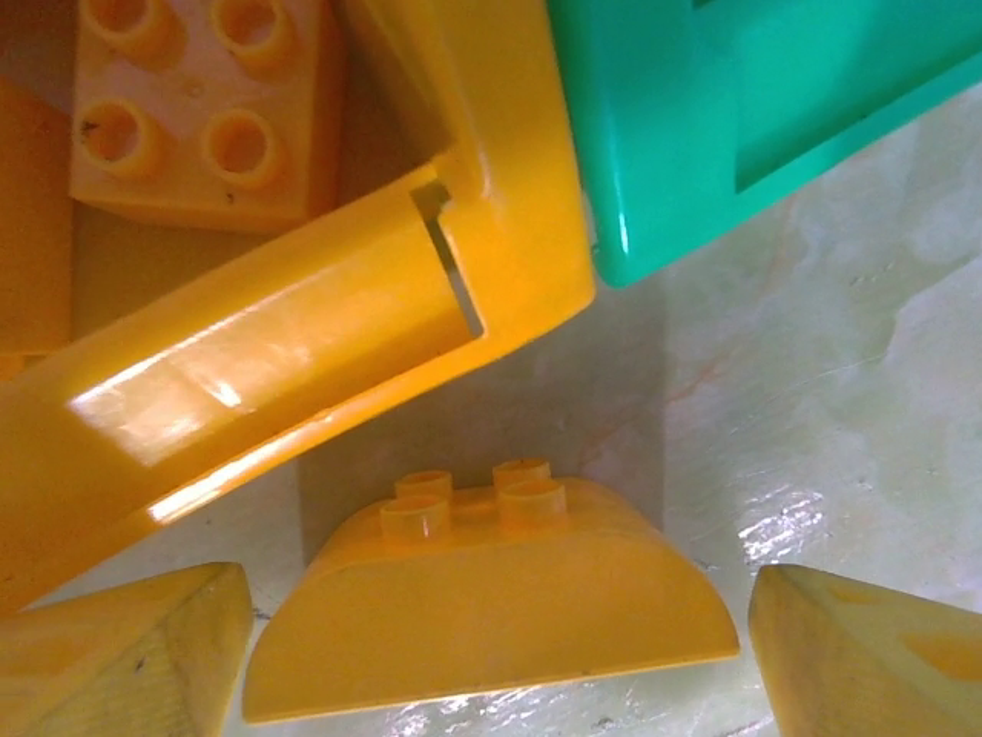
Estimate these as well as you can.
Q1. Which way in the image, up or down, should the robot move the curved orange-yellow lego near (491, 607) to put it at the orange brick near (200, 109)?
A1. up

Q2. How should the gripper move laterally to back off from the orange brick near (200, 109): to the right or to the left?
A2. right

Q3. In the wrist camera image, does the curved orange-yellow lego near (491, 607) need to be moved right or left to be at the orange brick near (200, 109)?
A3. left

